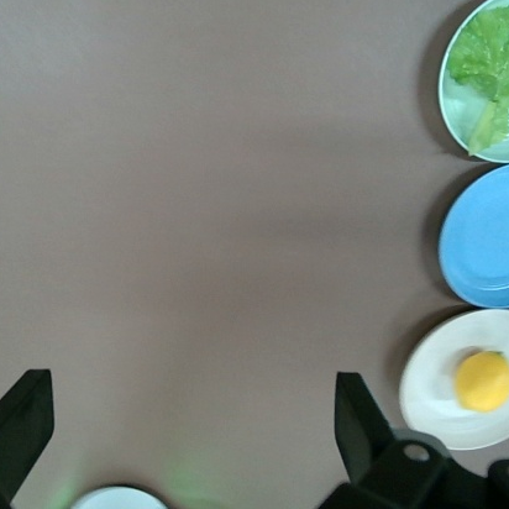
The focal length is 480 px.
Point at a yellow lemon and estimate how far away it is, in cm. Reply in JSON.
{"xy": [484, 373], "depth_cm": 64.5}
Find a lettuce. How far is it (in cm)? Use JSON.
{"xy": [498, 57], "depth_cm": 54.9}
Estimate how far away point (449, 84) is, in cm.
55.7
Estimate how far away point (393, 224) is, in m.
0.615
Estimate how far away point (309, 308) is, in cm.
63.8
